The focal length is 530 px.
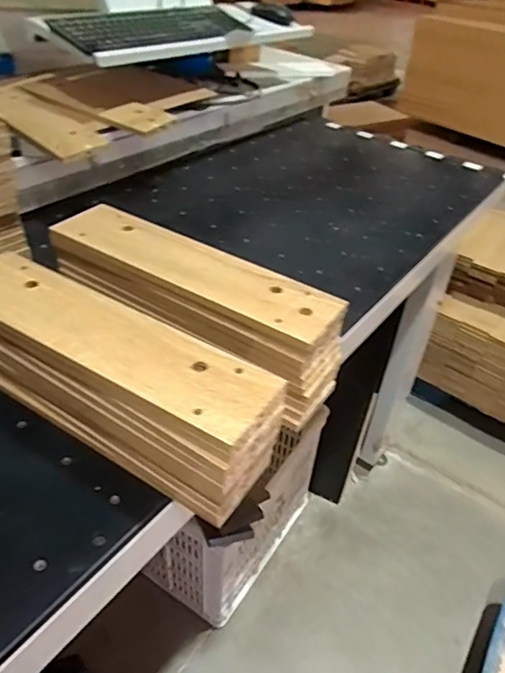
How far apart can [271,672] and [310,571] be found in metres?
0.253

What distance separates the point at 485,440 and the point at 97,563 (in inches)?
58.45

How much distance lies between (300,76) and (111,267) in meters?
0.909

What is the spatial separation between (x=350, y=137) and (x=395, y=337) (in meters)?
0.521

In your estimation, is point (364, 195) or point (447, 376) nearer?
point (364, 195)

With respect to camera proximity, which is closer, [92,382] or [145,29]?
[92,382]

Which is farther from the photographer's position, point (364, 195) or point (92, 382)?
point (364, 195)

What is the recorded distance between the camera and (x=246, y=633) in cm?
126.9

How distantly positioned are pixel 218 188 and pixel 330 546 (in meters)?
0.996

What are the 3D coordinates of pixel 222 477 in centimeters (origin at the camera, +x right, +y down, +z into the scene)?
(-2.4, 11.6, 43.5)

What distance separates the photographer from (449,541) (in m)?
1.476

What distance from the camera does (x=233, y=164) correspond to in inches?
44.34

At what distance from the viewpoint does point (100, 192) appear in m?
0.949

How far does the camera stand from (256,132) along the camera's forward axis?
125.5 cm

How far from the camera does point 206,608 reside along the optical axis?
48.89 inches

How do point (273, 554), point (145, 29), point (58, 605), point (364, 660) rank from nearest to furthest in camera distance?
1. point (58, 605)
2. point (145, 29)
3. point (364, 660)
4. point (273, 554)

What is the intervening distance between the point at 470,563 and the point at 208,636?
0.726m

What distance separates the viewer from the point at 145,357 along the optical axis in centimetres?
49.1

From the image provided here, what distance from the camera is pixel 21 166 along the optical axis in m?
0.836

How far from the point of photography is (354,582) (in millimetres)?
1387

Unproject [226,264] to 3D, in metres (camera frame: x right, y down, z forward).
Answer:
(-0.030, -0.084, 0.619)

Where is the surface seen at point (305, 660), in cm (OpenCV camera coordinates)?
(12.5, 76.0, 124.9)

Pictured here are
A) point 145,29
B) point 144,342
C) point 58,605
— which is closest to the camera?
point 58,605
